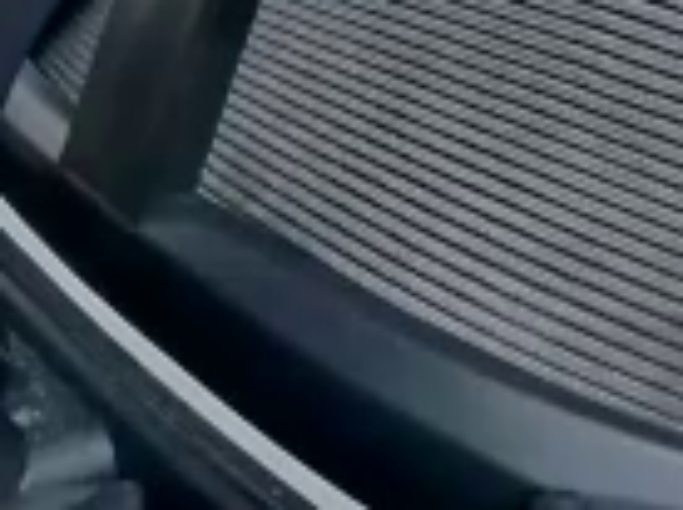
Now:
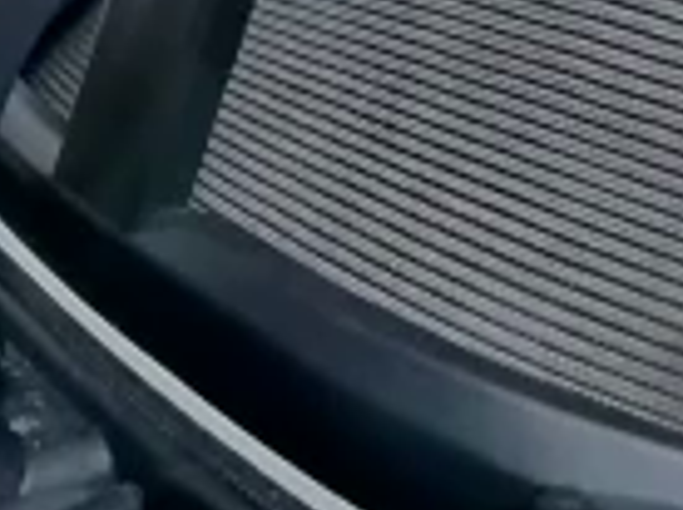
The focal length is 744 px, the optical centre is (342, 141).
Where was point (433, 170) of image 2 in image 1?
moved
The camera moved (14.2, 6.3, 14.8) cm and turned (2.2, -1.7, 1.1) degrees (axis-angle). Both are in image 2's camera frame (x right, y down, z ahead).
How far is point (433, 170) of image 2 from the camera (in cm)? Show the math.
Same point in image 1: it moved, so can't triangulate
Depth by eye ≈ 12.1 cm
